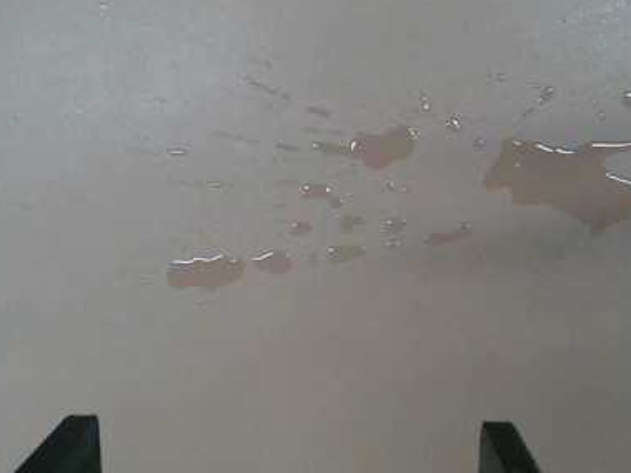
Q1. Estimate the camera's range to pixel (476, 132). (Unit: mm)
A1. It's 582 millimetres away.

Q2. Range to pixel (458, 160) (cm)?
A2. About 58.8 centimetres from the camera.

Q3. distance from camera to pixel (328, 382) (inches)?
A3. Estimated at 25.2 inches.

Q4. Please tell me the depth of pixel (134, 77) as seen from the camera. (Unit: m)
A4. 0.579 metres from the camera.

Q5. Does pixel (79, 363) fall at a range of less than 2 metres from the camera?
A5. yes

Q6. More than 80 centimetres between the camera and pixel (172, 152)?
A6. no

